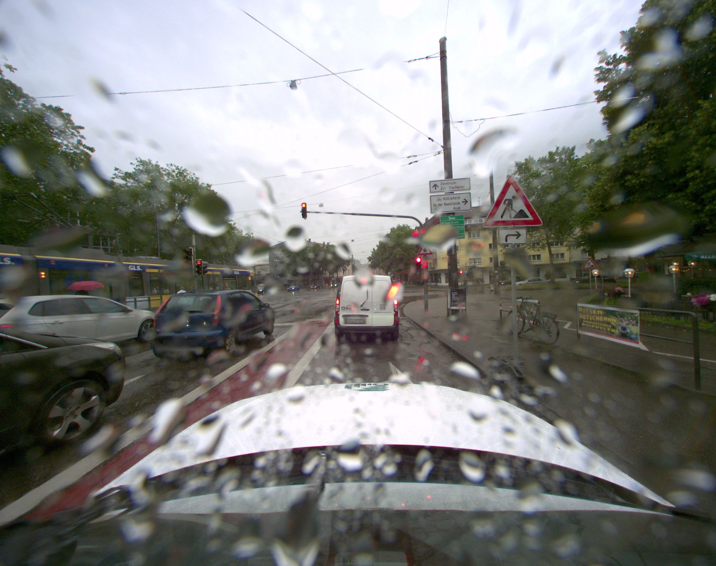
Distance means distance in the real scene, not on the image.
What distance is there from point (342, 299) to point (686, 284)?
69.2 ft

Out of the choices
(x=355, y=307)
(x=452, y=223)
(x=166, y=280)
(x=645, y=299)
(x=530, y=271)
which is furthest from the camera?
(x=530, y=271)

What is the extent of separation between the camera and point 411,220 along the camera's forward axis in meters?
12.0

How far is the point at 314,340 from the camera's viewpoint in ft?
22.9

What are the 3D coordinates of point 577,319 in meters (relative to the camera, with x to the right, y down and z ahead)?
(4.48, 0.79, 5.59)

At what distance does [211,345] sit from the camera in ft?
18.0

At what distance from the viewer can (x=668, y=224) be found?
14.0m

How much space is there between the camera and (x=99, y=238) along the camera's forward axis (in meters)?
39.5

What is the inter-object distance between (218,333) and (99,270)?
11.3 m

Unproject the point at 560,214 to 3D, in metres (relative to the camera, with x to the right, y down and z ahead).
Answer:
(25.60, -8.51, 34.70)

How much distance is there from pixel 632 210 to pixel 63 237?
54357 millimetres

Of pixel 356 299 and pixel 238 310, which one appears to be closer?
pixel 238 310

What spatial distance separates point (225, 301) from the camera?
5974 mm

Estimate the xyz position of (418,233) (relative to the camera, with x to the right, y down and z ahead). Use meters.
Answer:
(2.50, -2.09, 11.96)

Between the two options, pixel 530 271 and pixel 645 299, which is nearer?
pixel 645 299

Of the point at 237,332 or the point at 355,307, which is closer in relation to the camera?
the point at 237,332

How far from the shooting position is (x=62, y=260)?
1079cm

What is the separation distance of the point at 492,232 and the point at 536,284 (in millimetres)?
34779

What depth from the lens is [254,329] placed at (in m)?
7.09

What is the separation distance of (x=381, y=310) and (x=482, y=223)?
12.4 feet

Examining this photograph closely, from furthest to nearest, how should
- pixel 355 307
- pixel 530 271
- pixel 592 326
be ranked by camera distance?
pixel 530 271 > pixel 355 307 > pixel 592 326

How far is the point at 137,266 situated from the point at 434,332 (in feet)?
50.3

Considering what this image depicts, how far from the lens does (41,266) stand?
1005 centimetres
